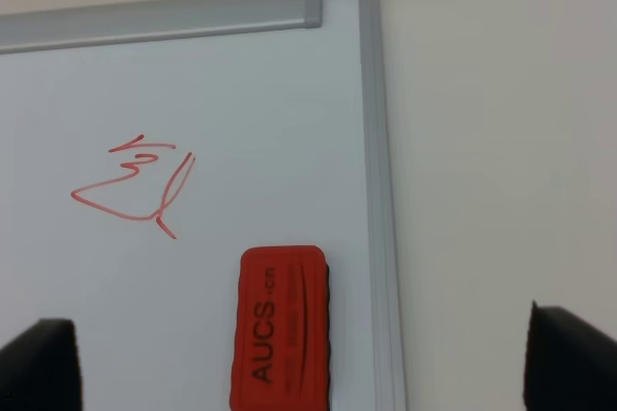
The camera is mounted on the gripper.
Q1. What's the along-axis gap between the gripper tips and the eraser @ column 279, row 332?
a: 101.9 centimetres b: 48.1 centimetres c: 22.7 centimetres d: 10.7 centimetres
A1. c

